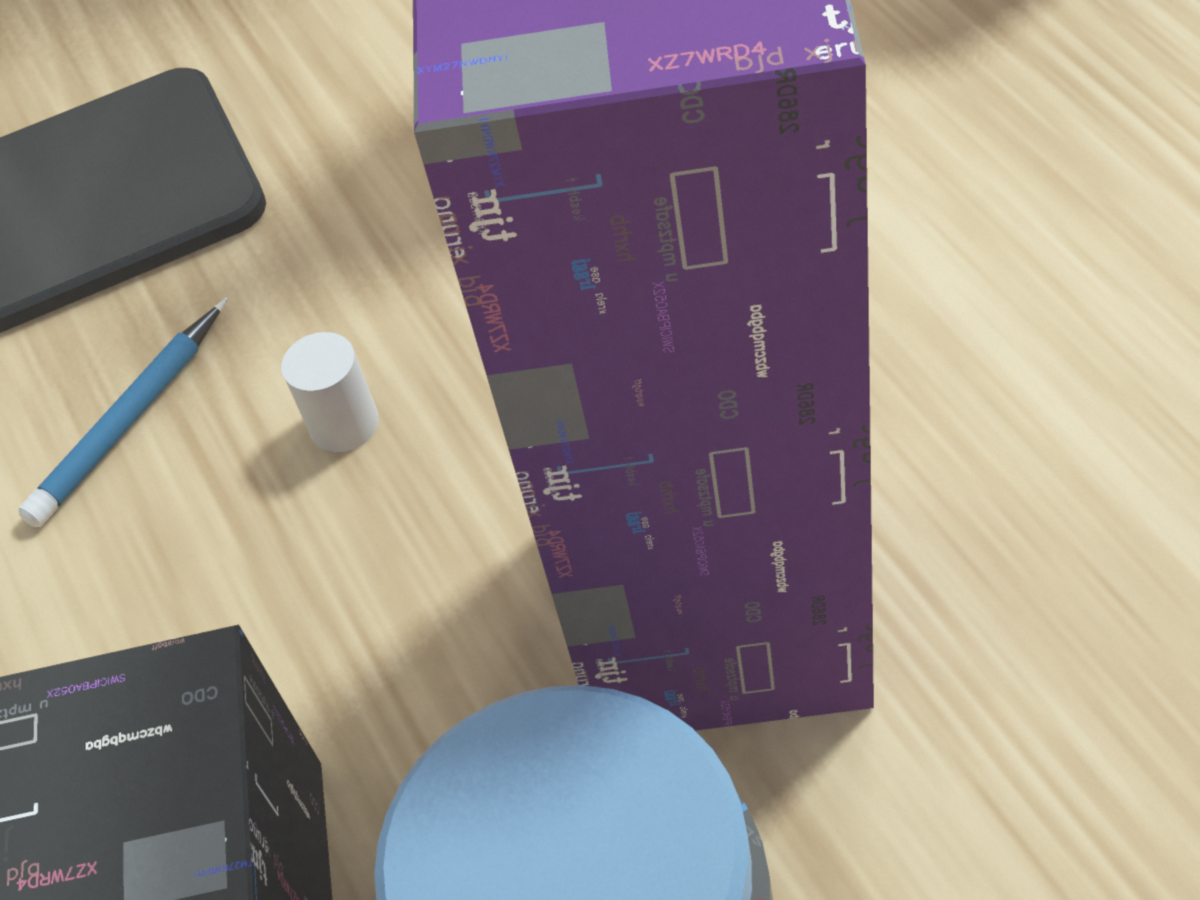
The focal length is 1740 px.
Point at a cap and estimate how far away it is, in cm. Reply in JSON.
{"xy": [330, 391], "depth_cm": 44.3}
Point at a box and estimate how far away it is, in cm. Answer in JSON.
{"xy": [673, 328], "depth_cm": 28.6}
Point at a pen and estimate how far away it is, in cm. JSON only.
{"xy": [116, 421], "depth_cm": 47.1}
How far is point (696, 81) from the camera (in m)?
0.24
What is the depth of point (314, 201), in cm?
52.1
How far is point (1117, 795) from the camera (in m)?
0.38
